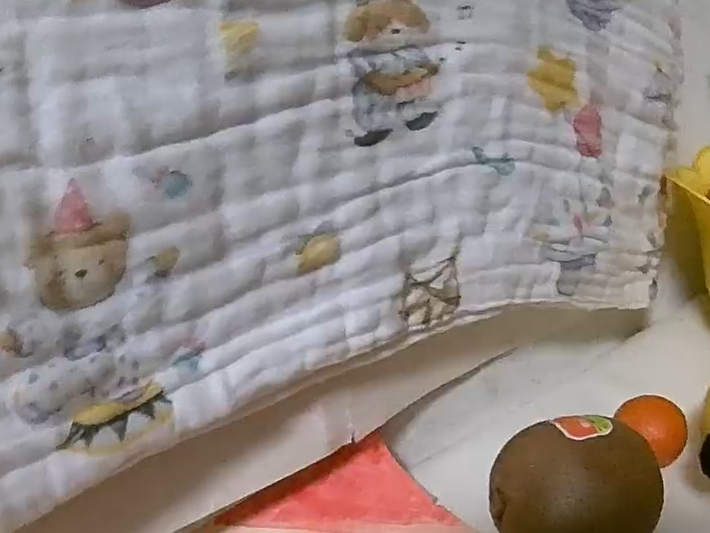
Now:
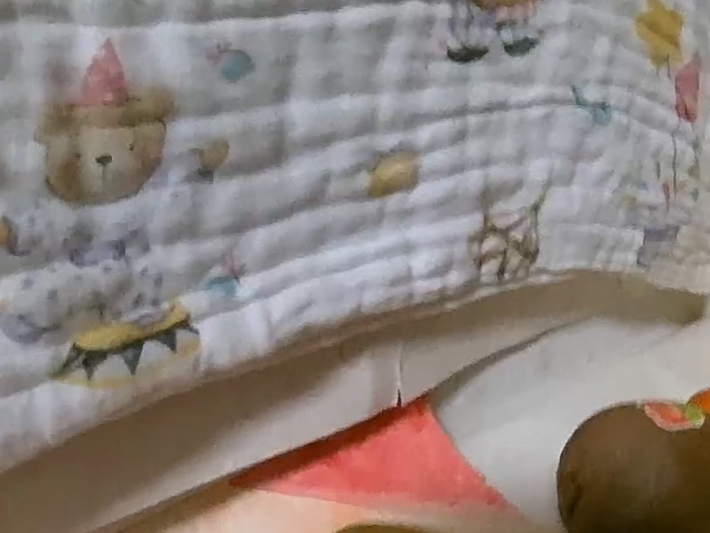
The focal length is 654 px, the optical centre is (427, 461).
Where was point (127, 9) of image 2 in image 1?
[83, 150]
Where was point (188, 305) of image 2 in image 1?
[161, 381]
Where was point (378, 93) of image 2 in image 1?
[297, 185]
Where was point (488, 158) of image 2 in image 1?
[402, 224]
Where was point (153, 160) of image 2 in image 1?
[120, 269]
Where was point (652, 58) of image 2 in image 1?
[547, 108]
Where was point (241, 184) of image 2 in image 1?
[192, 279]
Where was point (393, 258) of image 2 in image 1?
[328, 322]
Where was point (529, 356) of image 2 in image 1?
[473, 386]
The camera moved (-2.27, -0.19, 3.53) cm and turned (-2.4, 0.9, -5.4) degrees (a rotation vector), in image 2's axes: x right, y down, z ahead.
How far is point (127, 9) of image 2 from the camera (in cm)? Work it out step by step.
Match in image 1: (83, 150)
Lens distortion: too large to triangulate
Depth: about 10.3 cm
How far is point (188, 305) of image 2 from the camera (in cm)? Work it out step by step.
Match in image 1: (161, 381)
Lens distortion: too large to triangulate
Depth: about 14.4 cm
